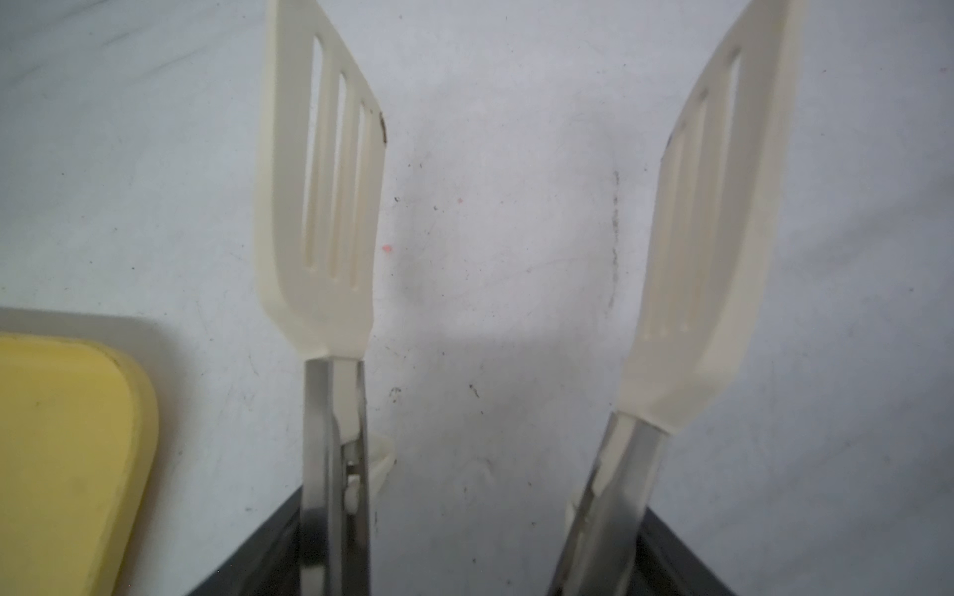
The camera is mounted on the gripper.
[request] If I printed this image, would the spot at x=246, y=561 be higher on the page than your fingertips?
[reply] no
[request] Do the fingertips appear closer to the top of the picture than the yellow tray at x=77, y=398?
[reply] no
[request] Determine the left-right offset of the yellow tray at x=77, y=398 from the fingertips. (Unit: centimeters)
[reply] left by 14.0 cm
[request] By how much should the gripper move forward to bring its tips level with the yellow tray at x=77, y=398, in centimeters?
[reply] 2.8 cm
